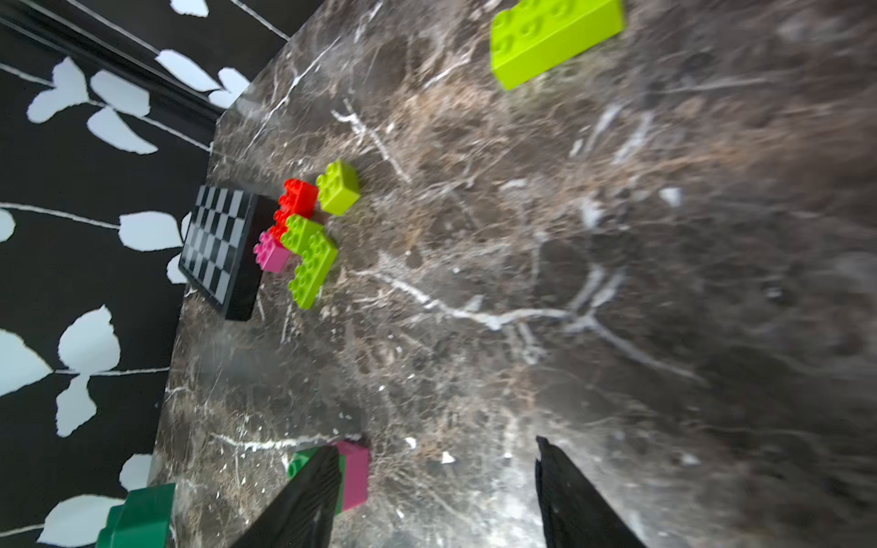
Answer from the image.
**Robot, how far are your fingertips from the pink block near column 355, row 474, in cm? Answer in a sentence.**
The pink block near column 355, row 474 sits 14.1 centimetres from the gripper's fingertips.

